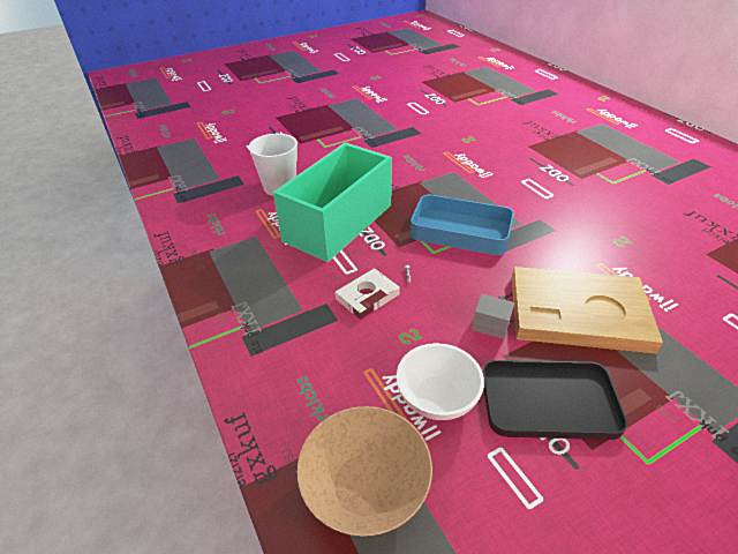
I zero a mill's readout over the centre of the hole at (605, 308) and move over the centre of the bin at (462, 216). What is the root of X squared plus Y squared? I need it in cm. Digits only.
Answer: 23
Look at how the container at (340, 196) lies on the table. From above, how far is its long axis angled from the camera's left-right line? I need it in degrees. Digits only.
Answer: 56
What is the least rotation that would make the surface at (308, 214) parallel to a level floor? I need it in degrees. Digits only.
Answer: 89
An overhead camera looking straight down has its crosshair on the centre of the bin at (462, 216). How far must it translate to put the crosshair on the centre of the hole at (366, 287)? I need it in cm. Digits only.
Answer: 19
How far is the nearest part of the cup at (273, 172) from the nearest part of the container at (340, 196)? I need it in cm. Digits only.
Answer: 6
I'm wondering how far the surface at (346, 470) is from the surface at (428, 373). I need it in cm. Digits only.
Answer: 13
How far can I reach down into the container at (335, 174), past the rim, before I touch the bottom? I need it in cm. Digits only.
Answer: 8
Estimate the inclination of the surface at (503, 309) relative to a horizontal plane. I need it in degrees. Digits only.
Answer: 0
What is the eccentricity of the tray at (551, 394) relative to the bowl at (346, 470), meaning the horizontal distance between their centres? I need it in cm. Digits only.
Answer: 21
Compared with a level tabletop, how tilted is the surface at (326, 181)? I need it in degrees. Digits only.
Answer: 90
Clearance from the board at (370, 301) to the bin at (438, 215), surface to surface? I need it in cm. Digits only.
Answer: 9
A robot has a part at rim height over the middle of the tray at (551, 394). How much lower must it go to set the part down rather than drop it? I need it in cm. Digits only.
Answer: 1
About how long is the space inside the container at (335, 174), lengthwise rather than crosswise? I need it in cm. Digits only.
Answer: 15
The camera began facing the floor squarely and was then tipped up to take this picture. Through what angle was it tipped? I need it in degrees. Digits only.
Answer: 47
